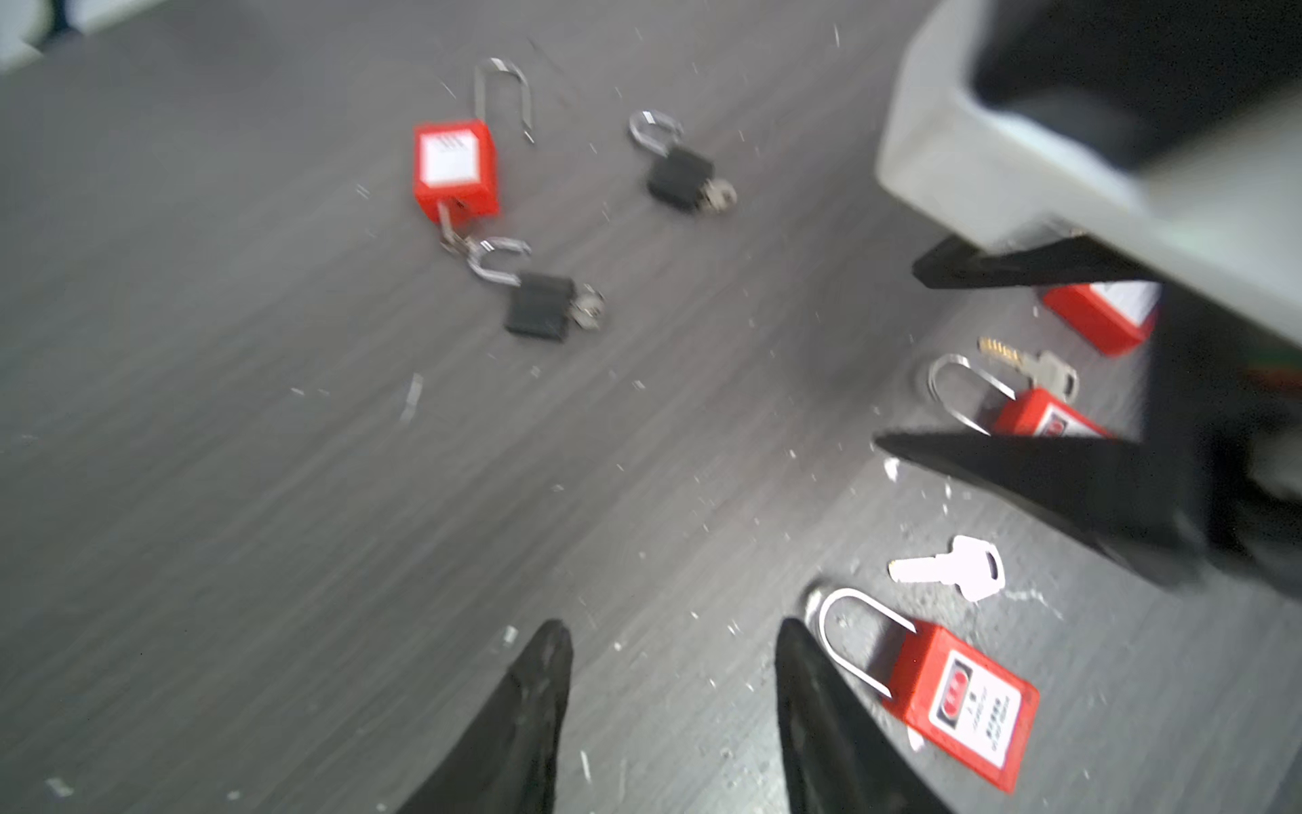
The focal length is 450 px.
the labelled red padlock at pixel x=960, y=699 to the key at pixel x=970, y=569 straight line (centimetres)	6
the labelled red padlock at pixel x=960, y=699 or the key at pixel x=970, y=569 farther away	key
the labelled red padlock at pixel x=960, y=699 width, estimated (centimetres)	4
